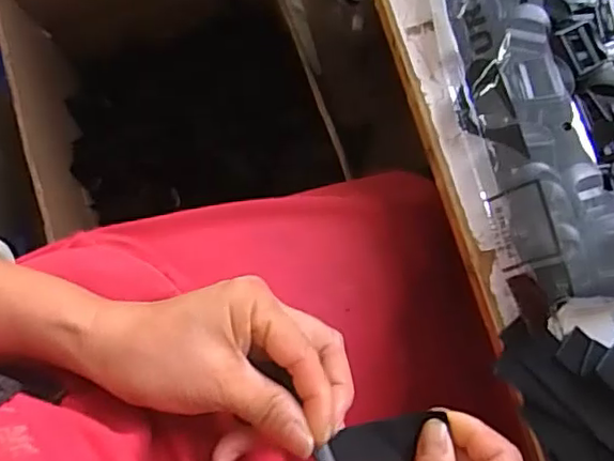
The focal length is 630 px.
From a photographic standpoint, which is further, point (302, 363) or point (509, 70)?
point (509, 70)

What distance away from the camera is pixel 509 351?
33.6cm

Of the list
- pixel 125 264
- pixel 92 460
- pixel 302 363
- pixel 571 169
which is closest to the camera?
pixel 92 460

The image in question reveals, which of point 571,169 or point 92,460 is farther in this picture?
point 571,169

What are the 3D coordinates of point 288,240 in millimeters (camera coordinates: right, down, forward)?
(-12, 6, 429)

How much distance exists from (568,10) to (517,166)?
0.12 metres

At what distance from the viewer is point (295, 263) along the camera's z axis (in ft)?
1.39

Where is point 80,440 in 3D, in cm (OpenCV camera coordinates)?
(-10.0, 9.3, 28.7)

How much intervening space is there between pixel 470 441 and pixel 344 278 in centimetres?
13.9

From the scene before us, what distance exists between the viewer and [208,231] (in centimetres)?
44.0

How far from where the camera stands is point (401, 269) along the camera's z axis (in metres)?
0.42

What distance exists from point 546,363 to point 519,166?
0.11 meters

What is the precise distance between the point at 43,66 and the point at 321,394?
80.0 centimetres

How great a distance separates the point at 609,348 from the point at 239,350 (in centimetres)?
20.0

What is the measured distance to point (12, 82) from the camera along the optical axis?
791 mm

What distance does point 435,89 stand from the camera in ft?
1.27

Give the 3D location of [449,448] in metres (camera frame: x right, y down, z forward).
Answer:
(0.073, 0.111, 0.317)

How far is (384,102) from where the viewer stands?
93.6cm

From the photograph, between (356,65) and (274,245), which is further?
(356,65)

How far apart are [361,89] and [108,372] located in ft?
2.40

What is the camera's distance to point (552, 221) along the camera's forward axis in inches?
12.96

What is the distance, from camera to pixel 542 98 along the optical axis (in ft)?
1.16

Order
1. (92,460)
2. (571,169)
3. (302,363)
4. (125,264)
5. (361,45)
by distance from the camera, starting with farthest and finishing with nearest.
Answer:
1. (361,45)
2. (125,264)
3. (571,169)
4. (302,363)
5. (92,460)
